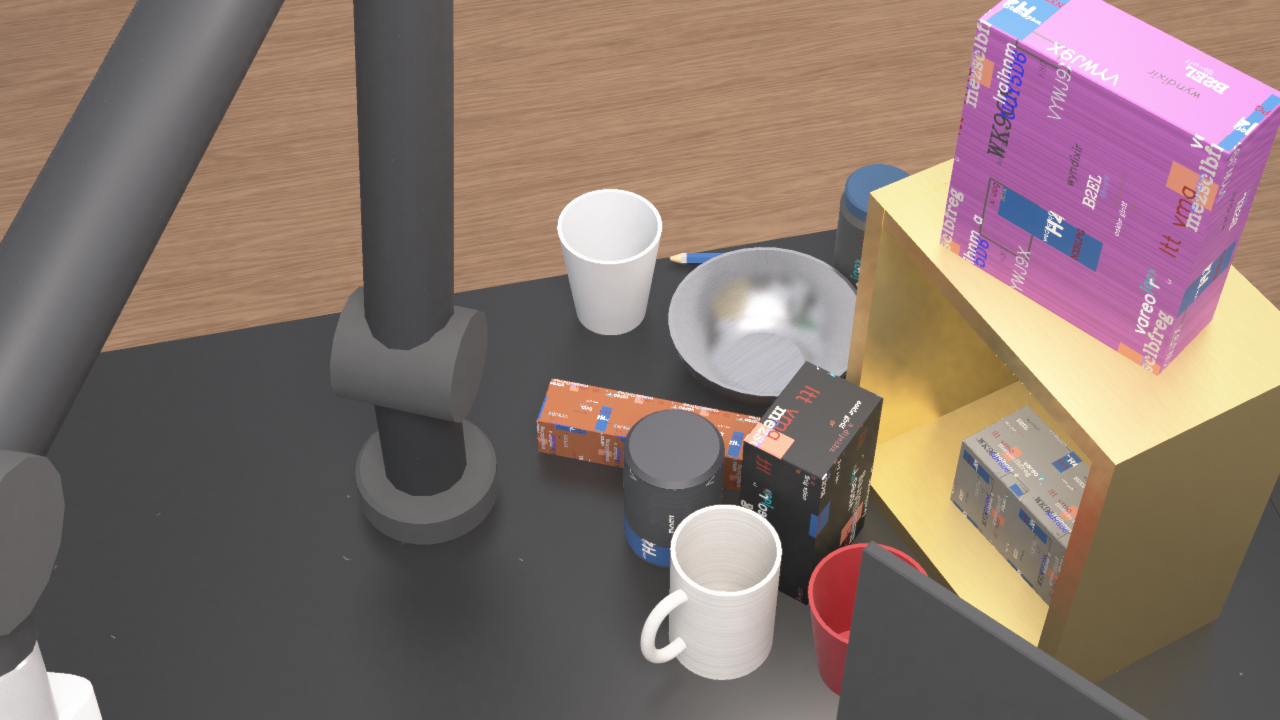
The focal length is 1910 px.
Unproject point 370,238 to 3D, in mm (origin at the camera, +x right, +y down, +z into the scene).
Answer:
(-182, -82, 1288)

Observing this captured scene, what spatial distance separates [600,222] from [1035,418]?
401 mm

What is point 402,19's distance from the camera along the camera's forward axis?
117.8 cm

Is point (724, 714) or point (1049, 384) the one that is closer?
point (1049, 384)

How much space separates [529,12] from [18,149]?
2.903 ft

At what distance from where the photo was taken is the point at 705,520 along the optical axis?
136.1cm

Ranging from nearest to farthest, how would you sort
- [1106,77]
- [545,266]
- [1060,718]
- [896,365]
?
[1060,718] < [1106,77] < [896,365] < [545,266]

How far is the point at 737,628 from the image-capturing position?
4.392ft

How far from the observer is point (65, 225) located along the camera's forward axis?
0.89 m

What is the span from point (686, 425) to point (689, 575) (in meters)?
0.11

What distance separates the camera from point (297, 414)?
1550 mm

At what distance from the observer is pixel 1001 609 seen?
4.619 feet

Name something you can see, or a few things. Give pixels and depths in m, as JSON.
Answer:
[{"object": "mug", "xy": [715, 618], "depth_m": 1.328}, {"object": "box", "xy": [1106, 171], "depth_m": 1.121}]

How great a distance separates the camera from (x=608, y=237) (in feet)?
5.27

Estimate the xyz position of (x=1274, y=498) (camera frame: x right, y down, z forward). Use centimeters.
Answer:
(70.0, 15.3, 210.7)

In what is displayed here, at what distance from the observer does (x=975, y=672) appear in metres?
0.96

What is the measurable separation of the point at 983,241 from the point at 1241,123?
0.21 m

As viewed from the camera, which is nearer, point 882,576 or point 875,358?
point 882,576
